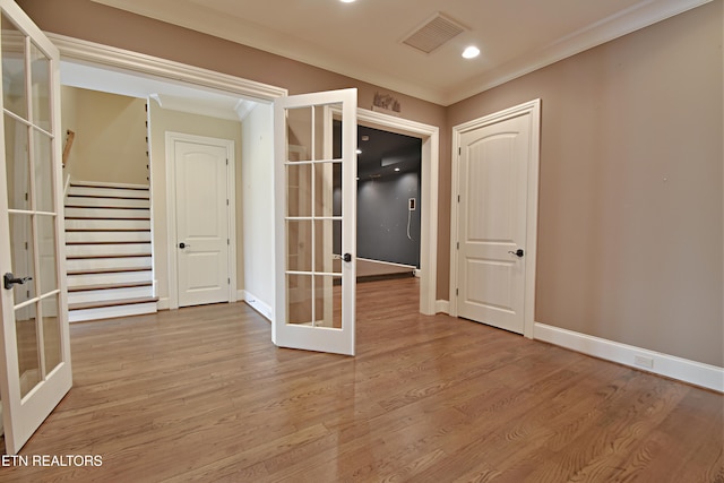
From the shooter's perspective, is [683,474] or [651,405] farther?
[651,405]

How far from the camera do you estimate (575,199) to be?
9.48 feet

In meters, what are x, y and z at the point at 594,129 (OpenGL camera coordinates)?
(2.10, 1.01, -2.75)

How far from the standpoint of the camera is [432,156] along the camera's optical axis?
13.2 ft

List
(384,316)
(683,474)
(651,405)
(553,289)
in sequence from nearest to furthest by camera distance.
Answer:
(683,474), (651,405), (553,289), (384,316)

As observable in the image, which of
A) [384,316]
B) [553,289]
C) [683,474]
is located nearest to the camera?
[683,474]

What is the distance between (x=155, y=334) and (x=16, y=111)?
7.85ft

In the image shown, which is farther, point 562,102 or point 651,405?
point 562,102

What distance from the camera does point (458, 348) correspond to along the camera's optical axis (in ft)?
9.75

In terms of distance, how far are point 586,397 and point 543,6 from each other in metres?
2.98

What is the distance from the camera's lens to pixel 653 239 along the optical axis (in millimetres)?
2438

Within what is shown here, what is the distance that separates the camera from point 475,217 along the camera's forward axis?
377 cm

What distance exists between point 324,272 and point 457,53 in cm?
259

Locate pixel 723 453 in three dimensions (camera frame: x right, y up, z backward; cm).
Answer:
(191, -112, -161)

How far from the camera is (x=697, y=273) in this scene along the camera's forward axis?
7.36ft

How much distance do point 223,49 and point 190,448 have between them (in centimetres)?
295

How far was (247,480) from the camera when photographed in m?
1.41

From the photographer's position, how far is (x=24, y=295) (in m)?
1.74

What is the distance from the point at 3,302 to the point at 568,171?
13.6 feet

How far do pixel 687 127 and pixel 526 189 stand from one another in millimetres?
1216

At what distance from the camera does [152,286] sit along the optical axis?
428cm

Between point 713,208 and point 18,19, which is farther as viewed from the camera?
point 713,208

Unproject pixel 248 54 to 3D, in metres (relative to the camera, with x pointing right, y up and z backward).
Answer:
(-1.02, 1.68, -2.74)
